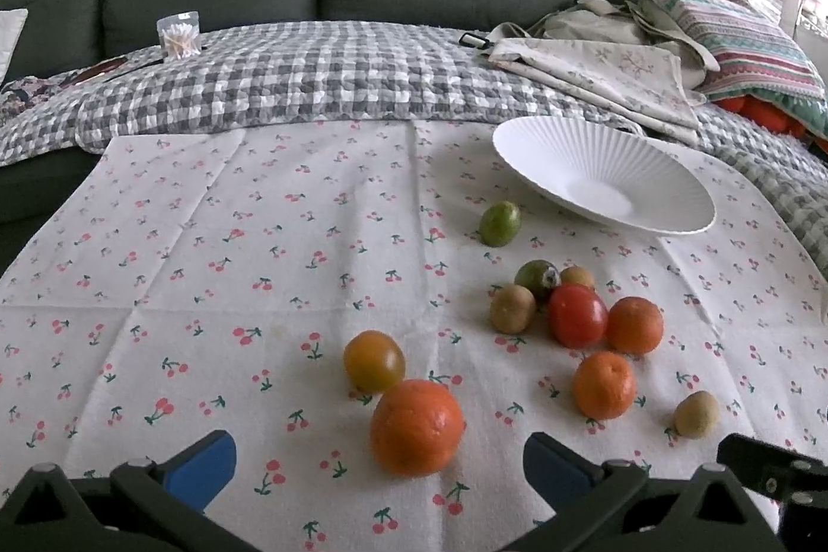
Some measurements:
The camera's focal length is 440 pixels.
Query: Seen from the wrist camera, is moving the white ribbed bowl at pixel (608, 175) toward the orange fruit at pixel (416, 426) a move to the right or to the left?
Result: Left.
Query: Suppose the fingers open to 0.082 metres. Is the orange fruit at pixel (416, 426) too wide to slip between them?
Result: Nope.
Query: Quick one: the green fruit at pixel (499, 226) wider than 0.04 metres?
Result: Nope.
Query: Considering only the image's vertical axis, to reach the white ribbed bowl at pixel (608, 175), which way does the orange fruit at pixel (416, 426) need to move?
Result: Up.
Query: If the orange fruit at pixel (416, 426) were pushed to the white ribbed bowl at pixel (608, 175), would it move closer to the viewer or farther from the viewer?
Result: Farther.
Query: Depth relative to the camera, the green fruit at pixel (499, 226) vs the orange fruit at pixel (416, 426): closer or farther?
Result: Farther.
